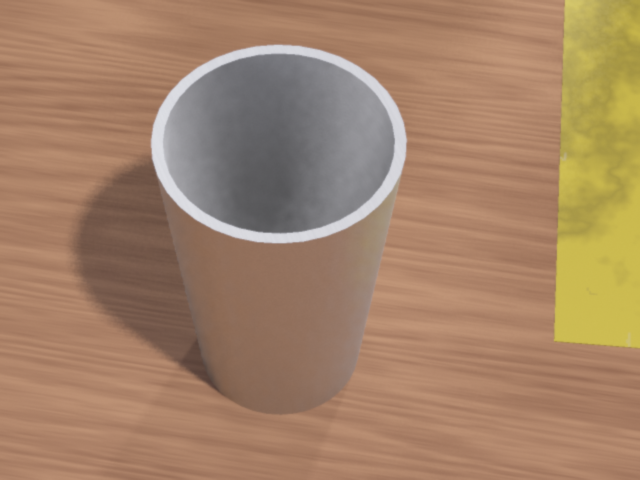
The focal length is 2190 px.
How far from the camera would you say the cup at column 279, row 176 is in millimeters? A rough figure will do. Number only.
628
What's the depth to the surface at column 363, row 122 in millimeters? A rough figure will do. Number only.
597
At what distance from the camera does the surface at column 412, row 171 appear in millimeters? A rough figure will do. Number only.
694
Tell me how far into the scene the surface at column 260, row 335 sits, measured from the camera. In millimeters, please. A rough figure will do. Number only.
599
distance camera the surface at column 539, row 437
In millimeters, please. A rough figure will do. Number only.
636
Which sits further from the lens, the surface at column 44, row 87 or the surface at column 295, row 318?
surface at column 44, row 87
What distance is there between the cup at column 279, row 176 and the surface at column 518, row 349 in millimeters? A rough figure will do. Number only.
91
